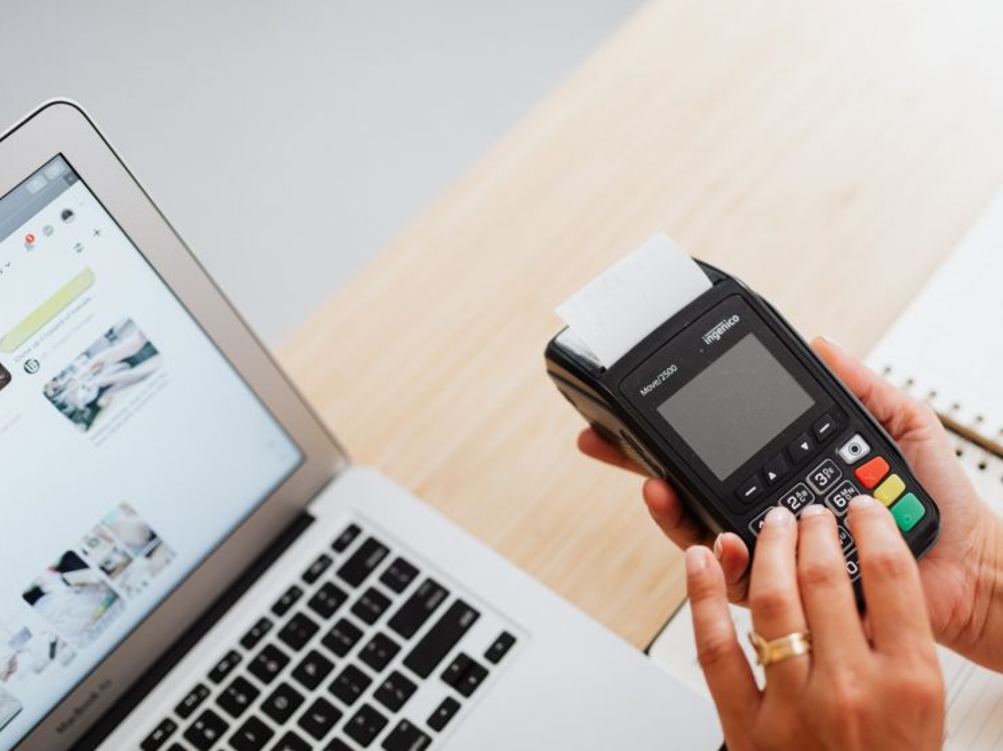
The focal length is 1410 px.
- the printed receipt paper @ <632, 298> tip-to-tip length: 0.055 meters
- true width of the black payment terminal @ <741, 418>: 0.085 meters
- the black payment terminal @ <741, 418> longest dimension: 0.169 meters
